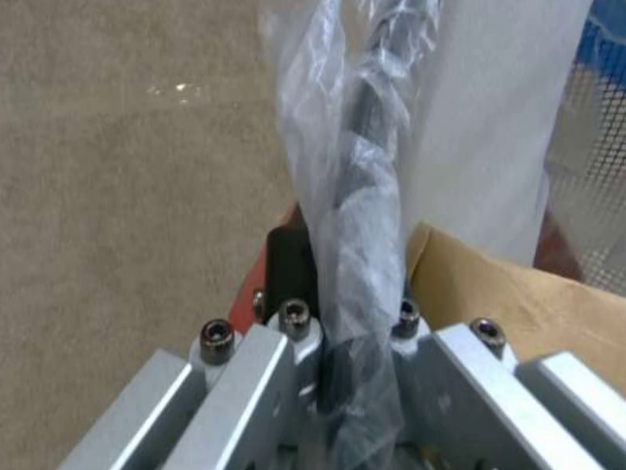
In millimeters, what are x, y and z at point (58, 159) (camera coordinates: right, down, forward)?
(-308, -69, 447)

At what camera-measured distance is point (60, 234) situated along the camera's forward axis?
41.9 cm

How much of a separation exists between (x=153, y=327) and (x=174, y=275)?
0.053m

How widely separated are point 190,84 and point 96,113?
13.4 centimetres

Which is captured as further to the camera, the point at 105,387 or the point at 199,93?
the point at 199,93

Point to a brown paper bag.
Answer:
(542, 316)

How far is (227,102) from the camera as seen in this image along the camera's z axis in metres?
0.575

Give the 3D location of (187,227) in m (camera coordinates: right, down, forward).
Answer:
(-0.158, -0.007, 0.481)

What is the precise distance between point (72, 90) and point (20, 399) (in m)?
0.292

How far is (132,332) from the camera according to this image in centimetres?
41.5

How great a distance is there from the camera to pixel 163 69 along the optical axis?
21.78 inches

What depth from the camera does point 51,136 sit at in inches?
17.83

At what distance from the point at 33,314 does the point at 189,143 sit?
0.242m

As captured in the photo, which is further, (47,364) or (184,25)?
(184,25)

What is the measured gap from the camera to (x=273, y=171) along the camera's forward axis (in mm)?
565

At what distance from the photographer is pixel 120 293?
423 millimetres

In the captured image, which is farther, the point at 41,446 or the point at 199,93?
the point at 199,93

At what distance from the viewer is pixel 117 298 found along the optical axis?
16.54 inches
